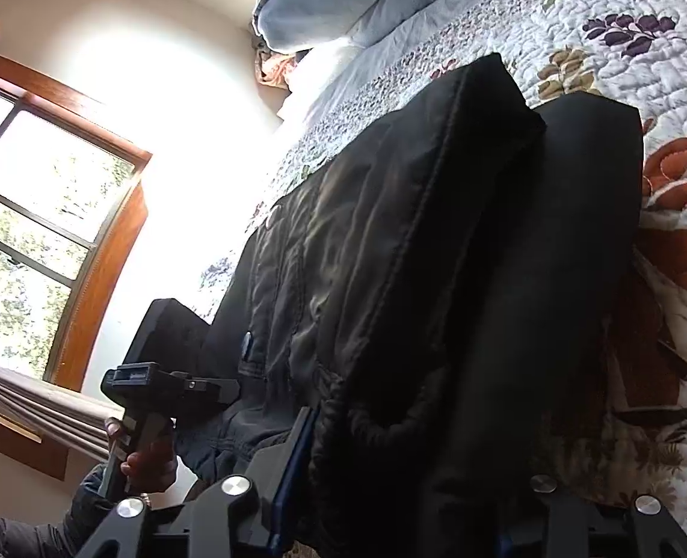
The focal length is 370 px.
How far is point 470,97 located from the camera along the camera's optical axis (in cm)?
9.6

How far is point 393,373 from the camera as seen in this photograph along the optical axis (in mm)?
84

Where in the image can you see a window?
[21, 235]

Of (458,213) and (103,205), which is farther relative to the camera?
(103,205)

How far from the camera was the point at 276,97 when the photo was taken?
204.8 centimetres

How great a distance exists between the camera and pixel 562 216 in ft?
0.29

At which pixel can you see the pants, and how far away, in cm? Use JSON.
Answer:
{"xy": [418, 271], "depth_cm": 8.7}

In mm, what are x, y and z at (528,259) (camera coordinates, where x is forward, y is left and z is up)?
(85, -47, 6)

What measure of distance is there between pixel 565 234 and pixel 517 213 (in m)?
0.01

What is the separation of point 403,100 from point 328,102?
19.13 inches

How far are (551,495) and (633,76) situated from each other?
0.751 feet

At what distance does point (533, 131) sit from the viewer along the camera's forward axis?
0.341 ft

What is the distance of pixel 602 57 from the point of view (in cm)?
17.2

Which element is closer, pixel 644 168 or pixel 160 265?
pixel 644 168

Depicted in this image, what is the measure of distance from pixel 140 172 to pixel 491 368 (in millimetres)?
1899

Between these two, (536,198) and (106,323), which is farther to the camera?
(106,323)

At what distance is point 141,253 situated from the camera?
1512mm

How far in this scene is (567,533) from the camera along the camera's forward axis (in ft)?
0.17

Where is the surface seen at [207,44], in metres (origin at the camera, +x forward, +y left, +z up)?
(1.818, 0.867, 1.447)
